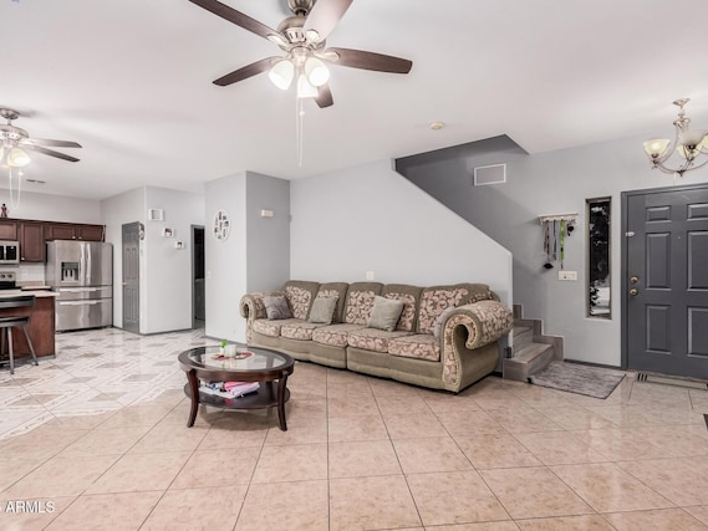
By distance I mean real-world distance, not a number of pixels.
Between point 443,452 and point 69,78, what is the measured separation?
3856 millimetres

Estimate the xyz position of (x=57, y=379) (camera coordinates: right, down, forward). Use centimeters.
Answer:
(-321, 124, 422)

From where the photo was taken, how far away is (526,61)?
264cm

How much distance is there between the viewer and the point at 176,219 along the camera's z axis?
23.3ft

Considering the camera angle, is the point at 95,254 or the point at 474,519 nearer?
the point at 474,519

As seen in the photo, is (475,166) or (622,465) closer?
(622,465)

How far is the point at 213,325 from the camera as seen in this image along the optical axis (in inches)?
248

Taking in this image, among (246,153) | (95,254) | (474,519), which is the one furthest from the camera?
(95,254)

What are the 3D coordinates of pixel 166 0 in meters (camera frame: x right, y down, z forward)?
(-1.00, -1.42, 2.06)

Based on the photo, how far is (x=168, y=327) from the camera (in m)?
6.96

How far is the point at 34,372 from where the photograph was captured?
450cm

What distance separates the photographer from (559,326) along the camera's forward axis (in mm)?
4697

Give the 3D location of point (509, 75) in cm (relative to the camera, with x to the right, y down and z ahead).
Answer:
(118, -144, 284)

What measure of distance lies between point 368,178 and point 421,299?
1924 mm

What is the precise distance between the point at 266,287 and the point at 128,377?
218cm

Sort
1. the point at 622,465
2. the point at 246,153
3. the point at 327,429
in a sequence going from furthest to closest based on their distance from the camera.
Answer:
the point at 246,153 > the point at 327,429 > the point at 622,465

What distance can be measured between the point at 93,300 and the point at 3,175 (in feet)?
8.20

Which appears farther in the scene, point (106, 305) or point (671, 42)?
point (106, 305)

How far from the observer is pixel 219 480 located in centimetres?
224

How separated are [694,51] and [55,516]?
4672 millimetres

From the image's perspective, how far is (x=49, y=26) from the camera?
2308 mm

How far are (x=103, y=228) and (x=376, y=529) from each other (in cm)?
828

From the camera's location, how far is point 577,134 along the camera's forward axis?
4164 millimetres
